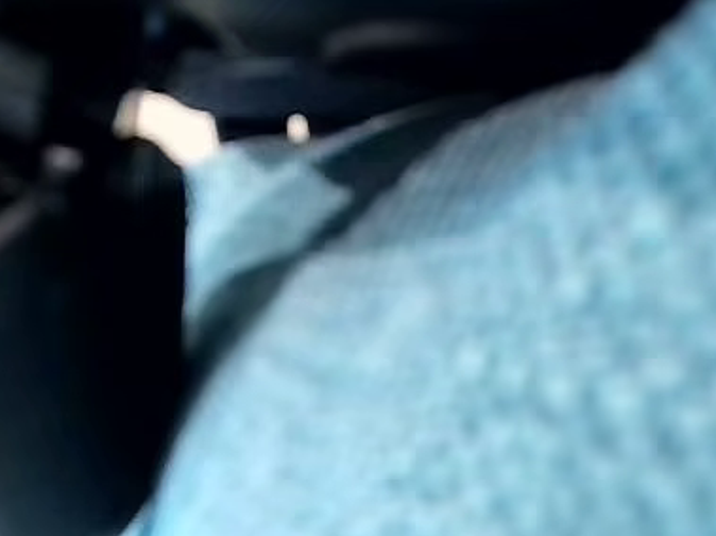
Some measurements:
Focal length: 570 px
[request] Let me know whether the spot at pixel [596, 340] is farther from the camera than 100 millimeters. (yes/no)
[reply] No.
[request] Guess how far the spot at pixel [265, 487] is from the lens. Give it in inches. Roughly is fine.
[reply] It's roughly 3 inches from the lens.
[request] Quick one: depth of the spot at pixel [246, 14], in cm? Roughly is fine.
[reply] Approximately 6 centimeters.
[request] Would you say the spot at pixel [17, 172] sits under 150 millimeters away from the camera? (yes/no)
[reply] Yes.
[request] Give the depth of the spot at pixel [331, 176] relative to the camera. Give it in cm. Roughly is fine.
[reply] Somewhere near 7 centimeters.
